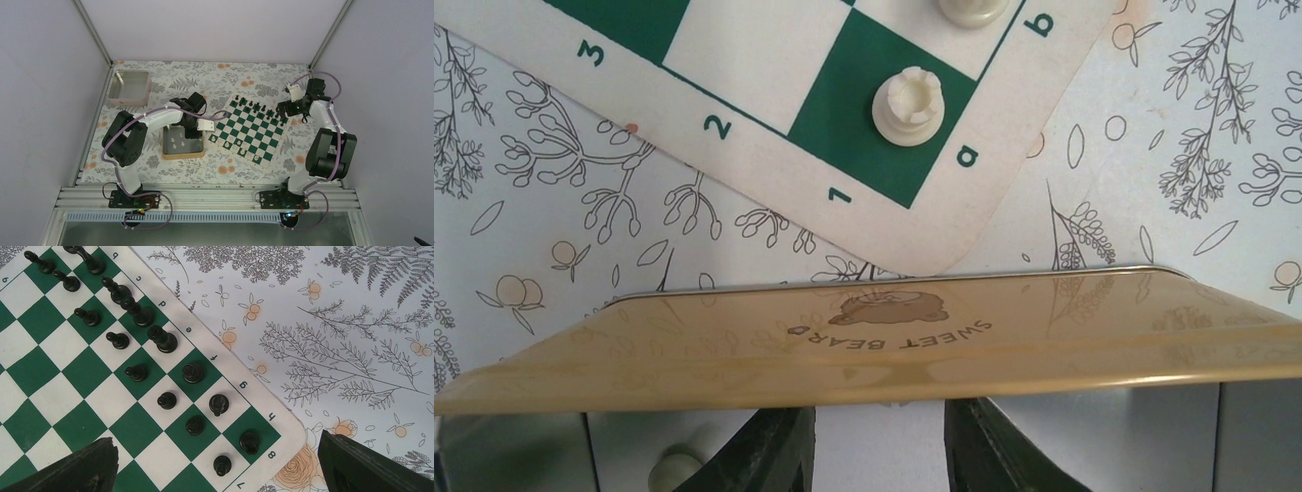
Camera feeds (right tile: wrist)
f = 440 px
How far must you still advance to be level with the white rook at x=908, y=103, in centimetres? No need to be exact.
The forward distance from the fingertips along the tool axis to the white rook at x=908, y=103 is 2 centimetres.
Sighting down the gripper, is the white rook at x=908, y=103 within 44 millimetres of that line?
no
